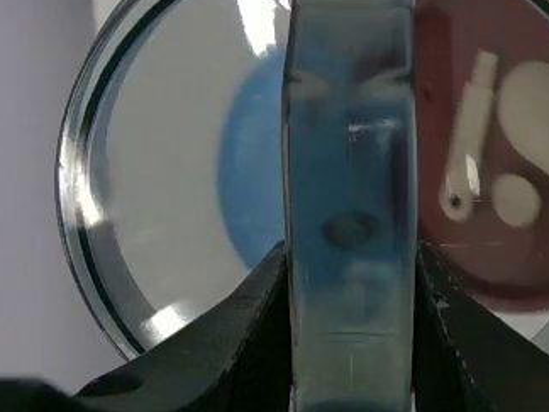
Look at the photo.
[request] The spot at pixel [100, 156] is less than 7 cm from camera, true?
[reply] Nope
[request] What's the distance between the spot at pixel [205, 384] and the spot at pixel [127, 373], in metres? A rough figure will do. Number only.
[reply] 0.01
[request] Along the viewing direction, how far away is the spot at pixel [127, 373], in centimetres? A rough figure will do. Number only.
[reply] 8
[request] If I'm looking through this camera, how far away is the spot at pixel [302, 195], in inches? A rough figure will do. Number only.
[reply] 4
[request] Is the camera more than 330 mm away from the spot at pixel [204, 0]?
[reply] Nope
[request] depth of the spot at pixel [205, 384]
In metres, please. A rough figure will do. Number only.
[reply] 0.08
